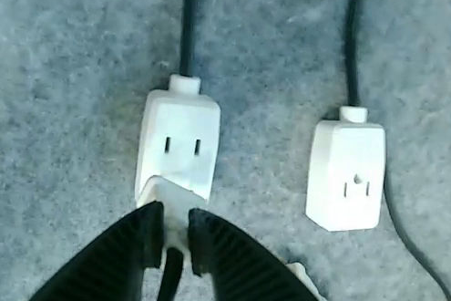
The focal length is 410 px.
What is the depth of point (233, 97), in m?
0.181
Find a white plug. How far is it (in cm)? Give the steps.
Position in the image: (347, 156)
Edges: (340, 230), (353, 106)
Span in the image = sqrt((353 - 340)^2 + (230 - 106)^2) = 125 px
True span ≈ 5.7 cm
Depth = focal length * true span / span in the image = 410 * 5.7 / 125 = 18.7 cm
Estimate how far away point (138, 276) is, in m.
0.104
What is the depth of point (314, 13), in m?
0.179
